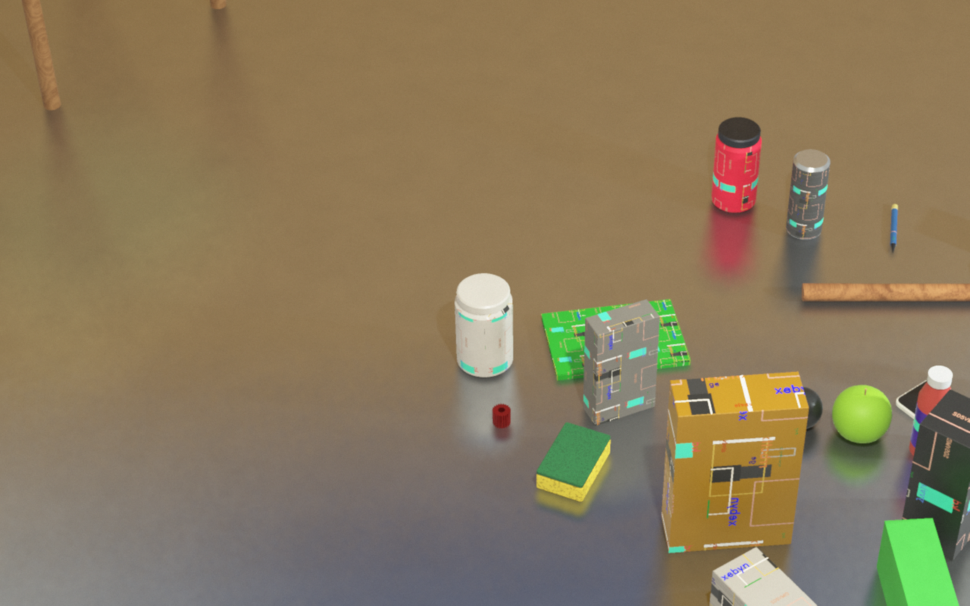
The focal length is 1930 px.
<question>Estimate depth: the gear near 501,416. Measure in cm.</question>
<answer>256 centimeters.</answer>
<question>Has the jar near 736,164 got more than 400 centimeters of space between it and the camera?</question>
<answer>No.</answer>
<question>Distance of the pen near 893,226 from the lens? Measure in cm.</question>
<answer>287 centimeters.</answer>
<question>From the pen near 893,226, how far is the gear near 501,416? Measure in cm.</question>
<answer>71 centimeters.</answer>
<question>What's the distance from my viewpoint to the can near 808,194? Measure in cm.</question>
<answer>280 centimeters.</answer>
